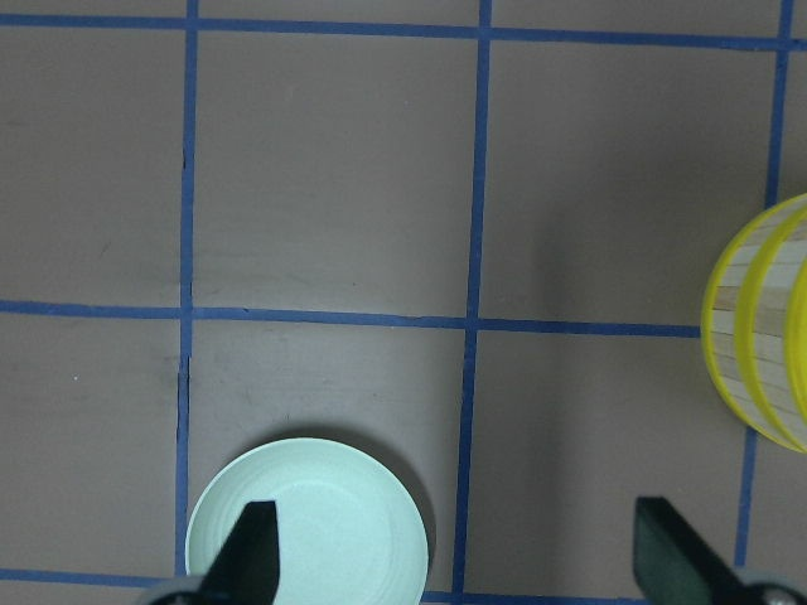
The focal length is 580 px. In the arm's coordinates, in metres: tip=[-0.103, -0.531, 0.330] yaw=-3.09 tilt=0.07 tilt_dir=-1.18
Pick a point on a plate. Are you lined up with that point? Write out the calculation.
Plate: at (351, 532)
Going straight down, the gripper lands at: (431, 355)
Error right in the image ~ -0.069 m
Error up in the image ~ -0.152 m
Image right, in the arm's axes = (cos(yaw), sin(yaw)) = (cos(-3.09), sin(-3.09)) = (-0.999, -0.052)
Image up, in the arm's axes = (-sin(yaw), cos(yaw)) = (0.052, -0.999)
Move = error right * image right + error up * image up = -0.069 * (-0.999, -0.052) + (-0.152) * (0.052, -0.999) = (0.061, 0.155) m
Goal = tip + move = (-0.103, -0.531) + (0.061, 0.155) = (-0.042, -0.376) m
Length of the move = sqrt(0.061**2 + 0.155**2) = 0.167 m
Lined up (within 0.02 m)? 0.167 >= 0.02, so no
